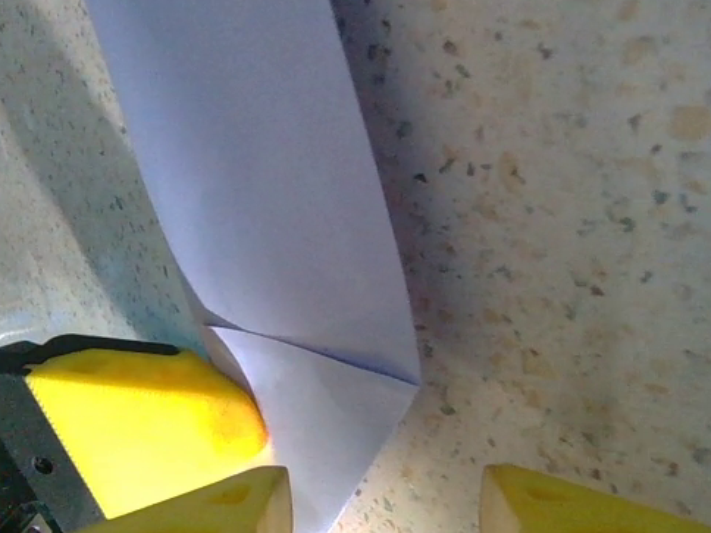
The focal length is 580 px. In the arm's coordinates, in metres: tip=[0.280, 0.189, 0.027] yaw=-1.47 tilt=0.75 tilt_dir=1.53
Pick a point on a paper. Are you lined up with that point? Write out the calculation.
Paper: at (213, 13)
Where the gripper would land if lowered vertically: (456, 439)
Error right in the image ~ -0.055 m
Error up in the image ~ 0.075 m
Image right, in the arm's axes = (cos(yaw), sin(yaw)) = (cos(-1.47), sin(-1.47)) = (0.101, -0.995)
Image up, in the arm's axes = (-sin(yaw), cos(yaw)) = (0.995, 0.101)
Move = error right * image right + error up * image up = -0.055 * (0.101, -0.995) + 0.075 * (0.995, 0.101) = (0.069, 0.062) m
Goal = tip + move = (0.280, 0.189) + (0.069, 0.062) = (0.349, 0.251) m
Distance to move = sqrt(0.069**2 + 0.062**2) = 0.093 m
Lined up (within 0.02 m)? 0.093 >= 0.02, so no
